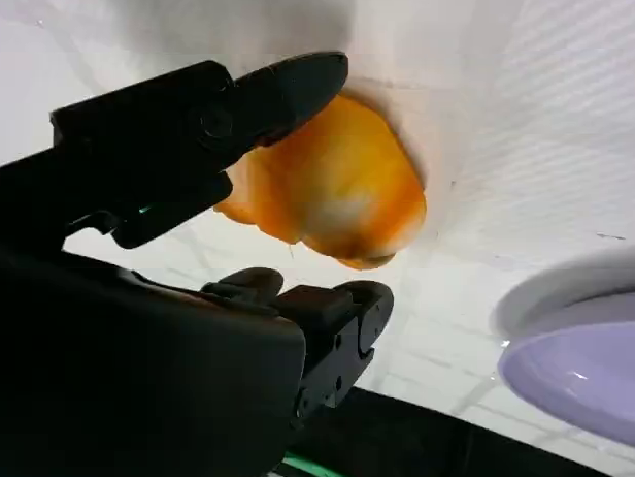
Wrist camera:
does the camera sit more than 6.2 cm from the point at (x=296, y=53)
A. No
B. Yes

B

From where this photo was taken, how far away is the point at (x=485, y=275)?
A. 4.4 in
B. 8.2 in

B

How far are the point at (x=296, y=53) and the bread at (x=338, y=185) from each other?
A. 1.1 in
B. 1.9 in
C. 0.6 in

B

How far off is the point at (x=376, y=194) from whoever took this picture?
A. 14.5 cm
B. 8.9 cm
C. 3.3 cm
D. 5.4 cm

A

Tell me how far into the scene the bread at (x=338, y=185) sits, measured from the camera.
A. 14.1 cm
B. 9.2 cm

A

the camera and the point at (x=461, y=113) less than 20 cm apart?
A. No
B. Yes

B

